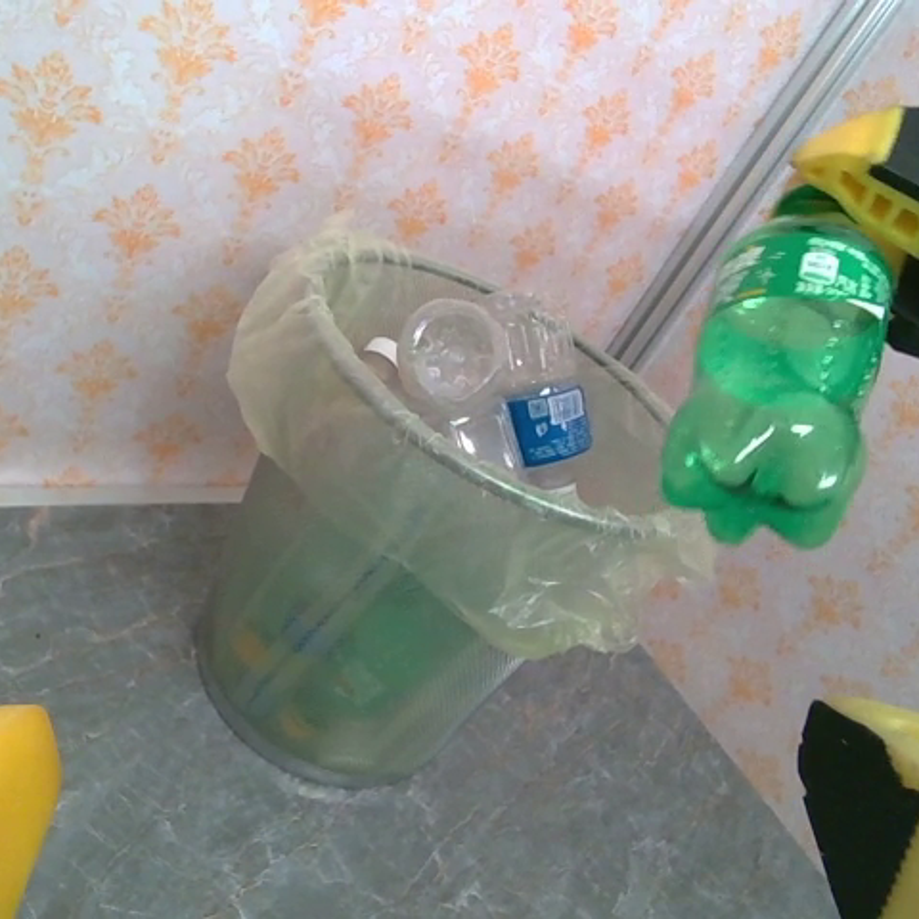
Q: Horizontal alignment with the bottle at <762, 448> requires moving which way, left or right?
A: Right.
Q: If the end effector travels 6 cm straight along where it's pointed, does it stop short of the bottle at <762, 448>?
A: Yes.
Q: The blue label sideways from the fingers: how far? Round it.
A: 8 cm to the right.
Q: How much more must the gripper move forward for its fingers to be level with the blue label? Round it.
A: 40 cm.
